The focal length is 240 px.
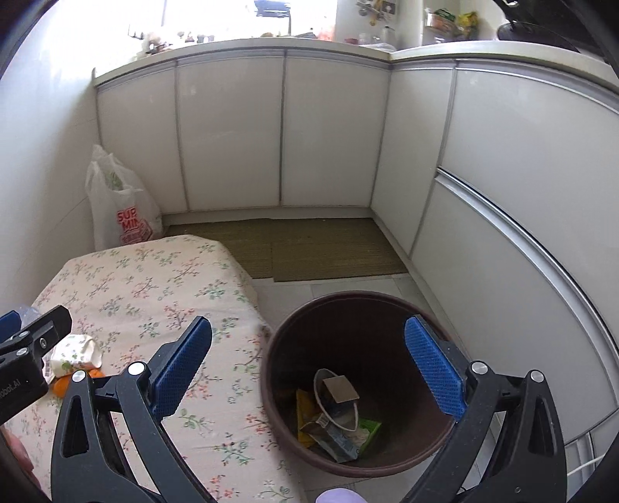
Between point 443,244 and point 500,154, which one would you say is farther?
point 443,244

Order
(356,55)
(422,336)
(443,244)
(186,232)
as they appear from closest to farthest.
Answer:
(422,336) → (443,244) → (356,55) → (186,232)

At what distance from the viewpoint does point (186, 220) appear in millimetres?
966

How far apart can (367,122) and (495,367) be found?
0.91m

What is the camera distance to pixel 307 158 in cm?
88.6

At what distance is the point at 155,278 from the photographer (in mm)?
377

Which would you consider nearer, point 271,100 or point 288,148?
point 271,100

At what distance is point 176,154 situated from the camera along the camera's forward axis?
77.2cm

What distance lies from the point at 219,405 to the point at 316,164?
875 mm

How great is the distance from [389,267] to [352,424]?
0.60m

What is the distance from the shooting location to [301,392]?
0.43 m

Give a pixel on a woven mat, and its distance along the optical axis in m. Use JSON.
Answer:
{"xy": [310, 247], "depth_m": 0.916}

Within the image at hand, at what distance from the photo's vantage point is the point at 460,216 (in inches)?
19.41

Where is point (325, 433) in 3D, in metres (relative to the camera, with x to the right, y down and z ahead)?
(0.029, 0.329, 0.340)

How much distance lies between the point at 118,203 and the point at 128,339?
2.114 ft

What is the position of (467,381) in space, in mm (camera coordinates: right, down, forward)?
(54, 44, 60)

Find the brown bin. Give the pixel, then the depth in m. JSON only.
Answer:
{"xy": [278, 348], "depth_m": 0.275}

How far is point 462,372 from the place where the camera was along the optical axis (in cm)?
6.3

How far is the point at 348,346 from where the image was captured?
0.40m
